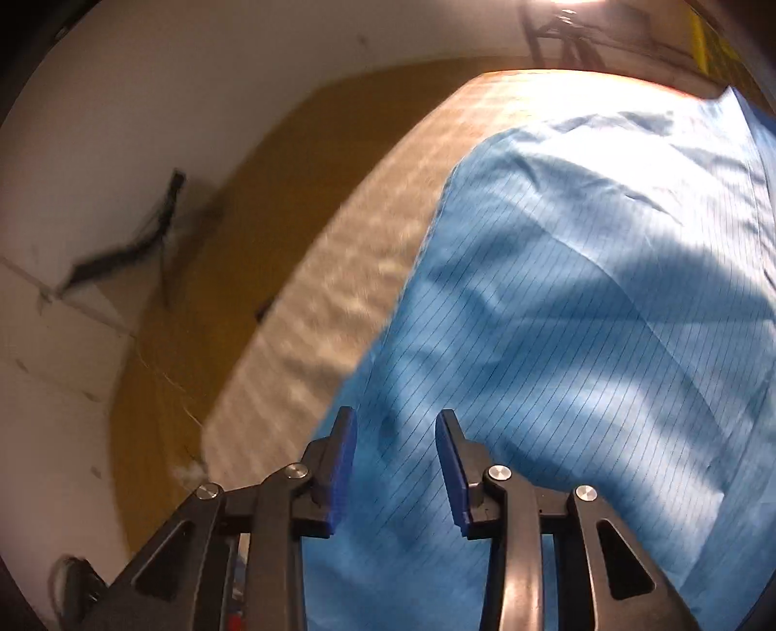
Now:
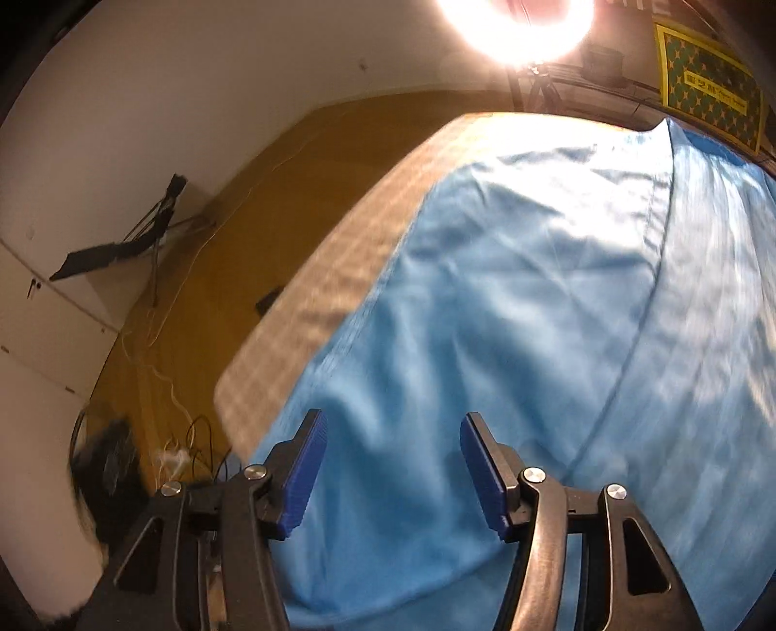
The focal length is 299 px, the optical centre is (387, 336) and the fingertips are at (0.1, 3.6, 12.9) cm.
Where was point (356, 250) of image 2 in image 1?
[351, 265]
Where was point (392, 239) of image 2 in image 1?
[401, 249]
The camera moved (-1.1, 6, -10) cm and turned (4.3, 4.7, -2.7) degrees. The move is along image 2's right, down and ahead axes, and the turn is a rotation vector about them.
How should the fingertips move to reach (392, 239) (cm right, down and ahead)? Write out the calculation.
Same point in image 1: (401, 249)
Lens distortion: small
Without the rotation = (401, 249) rotated by (-4.3, -4.7, 2.7) degrees = (380, 273)
Shift in y = 273 - 239 = 34 px
Pixels from centre = 273 - 336 = -63 px
Depth = (focal length × move down - pixels from centre × move ahead) / shift = (299 × 6 - (-63) × (-10)) / 34 = (1794 - 630) / 34 = 1164 / 34 = 34.2 cm
Right of the camera ≈ 0.6 cm
Down from the camera ≈ -11.5 cm
From the fingertips = (right, down, depth) - fingertips = (0.6, -11.5, 34.2) - (0.1, 3.6, 12.9) = (0.5, -15.1, 21.3) cm
Is that point where the fingertips would close? no
